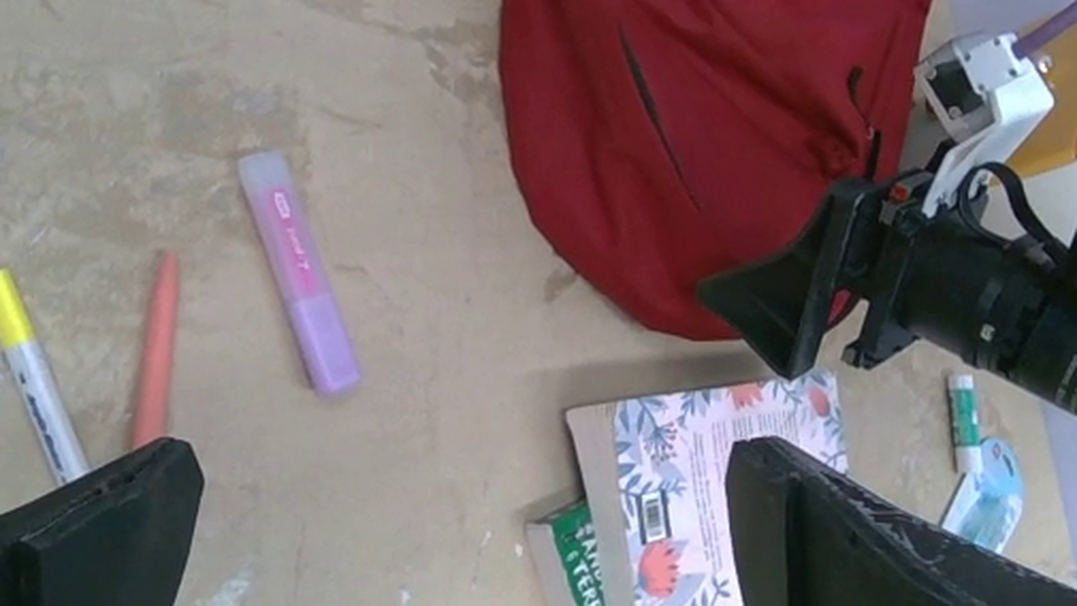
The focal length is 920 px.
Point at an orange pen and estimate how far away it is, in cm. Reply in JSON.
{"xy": [156, 348], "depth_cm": 39.4}
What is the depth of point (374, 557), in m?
0.441
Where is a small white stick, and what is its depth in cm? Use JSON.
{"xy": [962, 419], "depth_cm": 75.9}
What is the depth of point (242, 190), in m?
0.434
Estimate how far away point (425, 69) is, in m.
0.509
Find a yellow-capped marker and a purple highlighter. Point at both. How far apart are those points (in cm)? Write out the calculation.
Yellow-capped marker: at (33, 370), depth ≈ 36.0 cm
Purple highlighter: at (299, 301), depth ≈ 42.6 cm
Difference in the image plane ≈ 9.4 cm
Depth difference = 42.6 - 36.0 = 6.6 cm
Straight-line distance = sqrt(difference in the image plane^2 + depth difference^2) = sqrt(9.4^2 + 6.6^2) = 11.5 cm
